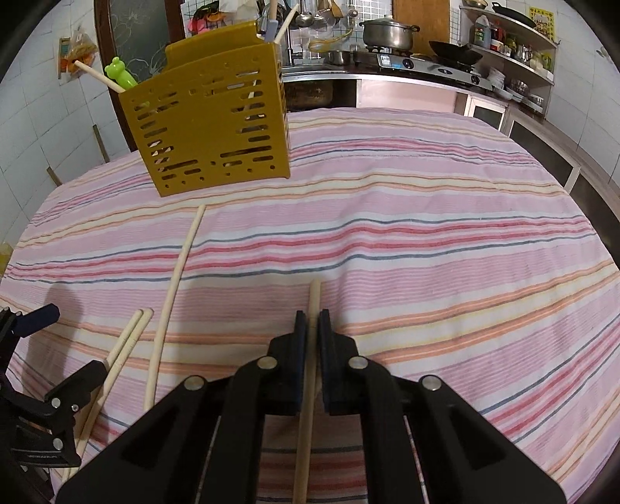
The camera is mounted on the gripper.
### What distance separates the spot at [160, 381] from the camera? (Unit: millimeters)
104 mm.

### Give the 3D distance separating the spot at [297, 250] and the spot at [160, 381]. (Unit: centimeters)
12.2 cm.

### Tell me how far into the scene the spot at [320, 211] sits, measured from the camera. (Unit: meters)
0.182 m.

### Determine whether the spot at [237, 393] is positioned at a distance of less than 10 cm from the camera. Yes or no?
Yes.

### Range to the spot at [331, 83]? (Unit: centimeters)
82.2 cm.

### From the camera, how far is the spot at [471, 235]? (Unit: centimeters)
15.7 cm.

